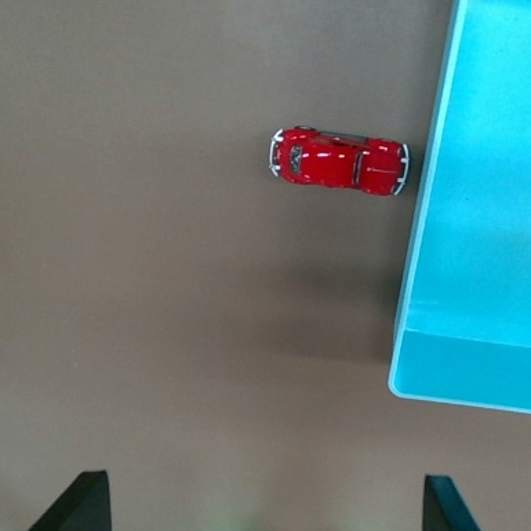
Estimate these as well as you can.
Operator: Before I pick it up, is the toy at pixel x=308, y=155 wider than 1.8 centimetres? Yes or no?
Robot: Yes
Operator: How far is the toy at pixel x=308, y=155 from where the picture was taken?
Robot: 43.3 centimetres
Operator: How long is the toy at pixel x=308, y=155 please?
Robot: 11.7 centimetres
